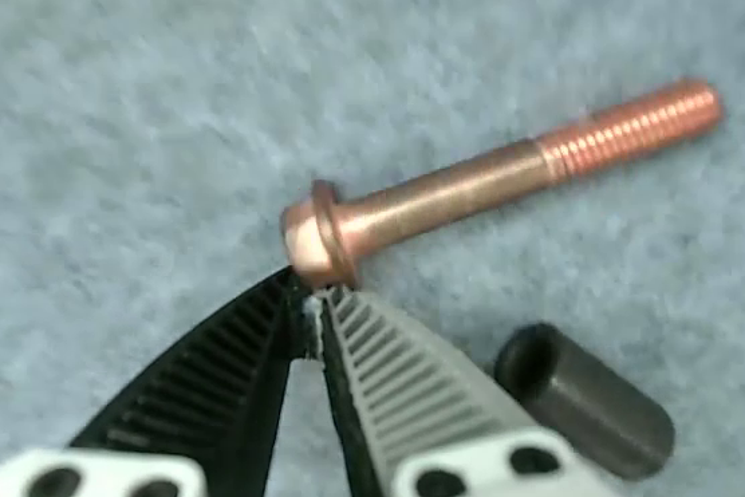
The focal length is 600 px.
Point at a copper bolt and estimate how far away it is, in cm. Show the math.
Location: (477, 184)
Edge pixels: (286, 245), (706, 130)
Apparent span = sqrt((706 - 286)**2 + (245 - 130)**2) = 435 px
Physical span ~ 7.6 cm
Distance = focal length * physical span / apparent span = 600 * 7.6 / 435 = 10.5 cm
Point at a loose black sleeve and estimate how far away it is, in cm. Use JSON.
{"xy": [584, 398], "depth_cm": 11.7}
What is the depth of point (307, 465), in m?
0.14
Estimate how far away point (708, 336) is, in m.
0.13
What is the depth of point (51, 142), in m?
0.11
